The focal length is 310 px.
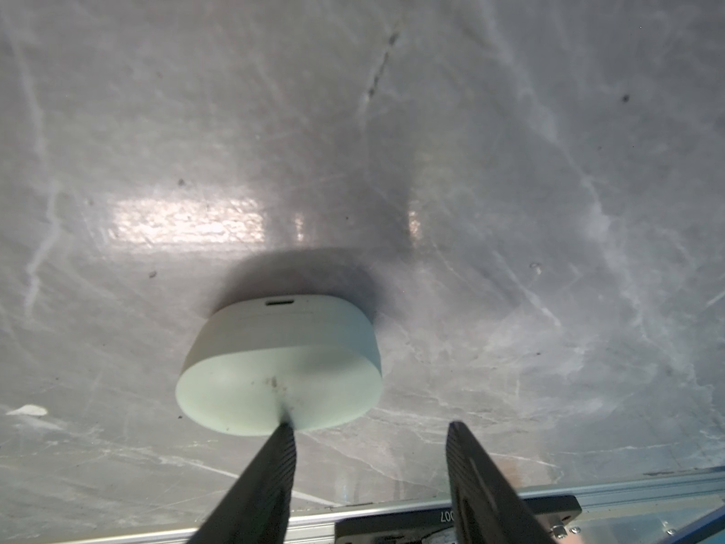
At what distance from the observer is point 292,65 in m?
0.065

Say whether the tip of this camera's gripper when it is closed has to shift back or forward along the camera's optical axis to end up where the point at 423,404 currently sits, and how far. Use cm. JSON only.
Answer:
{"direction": "forward", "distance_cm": 5.2}

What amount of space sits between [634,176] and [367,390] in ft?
0.327

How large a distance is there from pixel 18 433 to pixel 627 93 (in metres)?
0.240

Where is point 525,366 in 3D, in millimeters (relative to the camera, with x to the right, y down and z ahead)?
(74, 40, 138)

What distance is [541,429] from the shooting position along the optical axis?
0.176m

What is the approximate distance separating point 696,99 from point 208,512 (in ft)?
0.932

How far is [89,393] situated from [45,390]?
0.014 metres

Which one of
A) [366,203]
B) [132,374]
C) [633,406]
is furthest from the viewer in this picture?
[633,406]

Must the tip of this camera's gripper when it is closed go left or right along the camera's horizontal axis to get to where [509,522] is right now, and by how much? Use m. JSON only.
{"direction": "right", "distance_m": 0.027}

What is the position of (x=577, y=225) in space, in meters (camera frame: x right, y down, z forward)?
(0.070, -0.014, 0.096)

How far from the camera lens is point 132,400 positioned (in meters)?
0.126

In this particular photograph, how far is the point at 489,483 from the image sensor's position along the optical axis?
68mm

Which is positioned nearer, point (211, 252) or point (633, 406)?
point (211, 252)

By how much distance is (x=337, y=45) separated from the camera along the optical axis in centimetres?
6.4

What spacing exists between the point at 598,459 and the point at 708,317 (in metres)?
0.131

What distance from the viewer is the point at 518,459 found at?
19.6cm

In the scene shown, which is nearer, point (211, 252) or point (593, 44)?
point (593, 44)

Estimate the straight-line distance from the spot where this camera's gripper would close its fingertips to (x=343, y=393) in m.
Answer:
0.017

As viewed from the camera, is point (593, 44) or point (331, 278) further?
point (331, 278)

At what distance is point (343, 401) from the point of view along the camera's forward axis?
0.093m

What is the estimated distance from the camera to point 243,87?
0.067 meters

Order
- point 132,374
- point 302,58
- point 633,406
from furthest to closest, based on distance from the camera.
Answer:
point 633,406, point 132,374, point 302,58

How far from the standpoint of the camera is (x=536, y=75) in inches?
2.76

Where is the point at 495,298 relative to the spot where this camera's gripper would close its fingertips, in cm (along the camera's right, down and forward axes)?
(4.7, -3.9, 1.6)

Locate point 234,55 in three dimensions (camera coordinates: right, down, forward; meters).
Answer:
(-0.027, -0.043, 0.064)

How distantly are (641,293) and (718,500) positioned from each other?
0.366 metres
